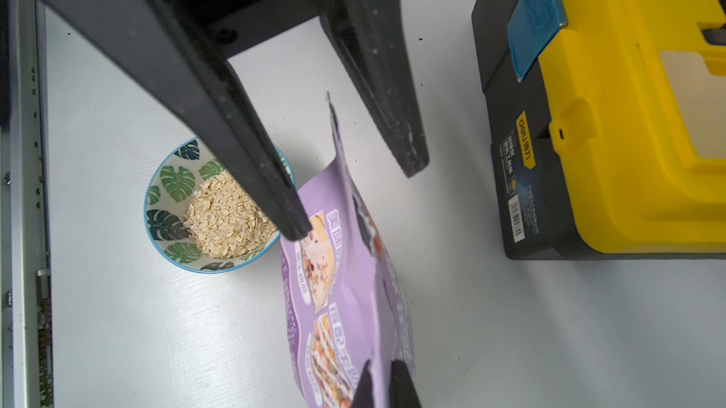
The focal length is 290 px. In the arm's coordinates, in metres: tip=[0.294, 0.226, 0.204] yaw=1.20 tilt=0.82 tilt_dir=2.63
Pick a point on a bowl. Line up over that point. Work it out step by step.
Bowl: at (190, 165)
Where the gripper would land: (355, 338)
Offset right in the picture ~ -0.161 m
Offset up in the picture ~ 0.141 m
Picture right, in the arm's axes = (cos(yaw), sin(yaw)) = (cos(1.20), sin(1.20)) = (0.362, 0.932)
Picture up, in the arm's axes = (-sin(yaw), cos(yaw)) = (-0.932, 0.362)
Move = offset right * picture right + offset up * picture up = -0.161 * (0.362, 0.932) + 0.141 * (-0.932, 0.362) = (-0.190, -0.099) m
Target = tip + move = (0.294, 0.226) + (-0.190, -0.099) = (0.104, 0.127) m
Distance to move = sqrt((-0.190)**2 + (-0.099)**2) = 0.214 m
Lined up already (within 0.02 m)? 0.214 >= 0.02, so no
